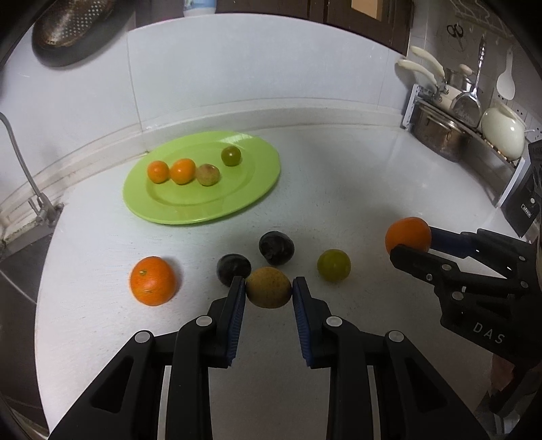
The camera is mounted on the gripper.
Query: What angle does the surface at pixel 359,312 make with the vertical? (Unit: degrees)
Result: 90°
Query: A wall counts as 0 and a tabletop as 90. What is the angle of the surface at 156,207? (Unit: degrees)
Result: 71°
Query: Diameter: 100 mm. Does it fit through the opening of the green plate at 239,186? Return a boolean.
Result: true
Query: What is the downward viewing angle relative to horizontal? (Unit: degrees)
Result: 46°
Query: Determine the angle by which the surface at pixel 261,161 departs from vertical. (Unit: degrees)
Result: 73°
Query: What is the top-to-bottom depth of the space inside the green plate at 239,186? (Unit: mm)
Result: 15 mm
